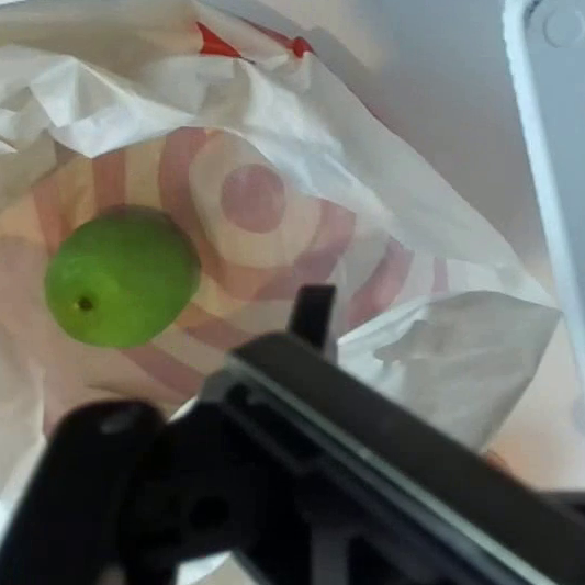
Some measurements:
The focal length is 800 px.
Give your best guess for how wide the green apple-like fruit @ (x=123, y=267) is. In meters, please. 0.087 meters
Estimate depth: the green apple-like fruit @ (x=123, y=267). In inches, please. 18.4 inches
